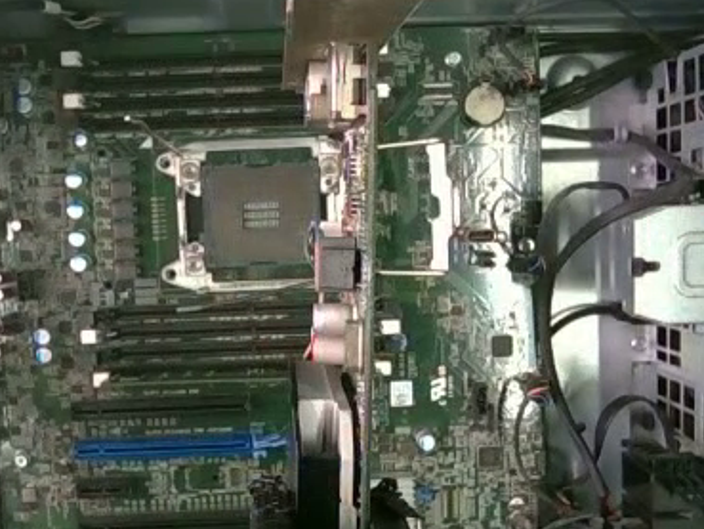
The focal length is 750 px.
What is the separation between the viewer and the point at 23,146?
36.6cm

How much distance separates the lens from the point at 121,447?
37.1 centimetres

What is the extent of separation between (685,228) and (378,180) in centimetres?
14.3

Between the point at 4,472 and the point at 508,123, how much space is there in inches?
12.42

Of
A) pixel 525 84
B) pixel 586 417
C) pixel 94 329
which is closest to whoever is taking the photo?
pixel 94 329

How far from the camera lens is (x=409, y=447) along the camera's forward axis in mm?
392

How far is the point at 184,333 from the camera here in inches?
14.84

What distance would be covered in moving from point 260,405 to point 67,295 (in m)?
0.113

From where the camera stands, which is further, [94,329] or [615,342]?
[615,342]

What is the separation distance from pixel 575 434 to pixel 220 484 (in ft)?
0.596

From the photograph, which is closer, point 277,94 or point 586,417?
point 277,94

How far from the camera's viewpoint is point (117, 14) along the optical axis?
1.118 ft

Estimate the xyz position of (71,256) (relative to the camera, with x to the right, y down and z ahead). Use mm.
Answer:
(-142, -4, 371)

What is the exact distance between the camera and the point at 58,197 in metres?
0.369

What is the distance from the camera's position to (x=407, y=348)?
390 millimetres

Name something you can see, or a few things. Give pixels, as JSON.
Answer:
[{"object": "gpu", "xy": [336, 291]}]

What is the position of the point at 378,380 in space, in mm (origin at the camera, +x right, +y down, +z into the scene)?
(13, 60, 390)

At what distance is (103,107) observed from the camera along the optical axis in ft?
1.198
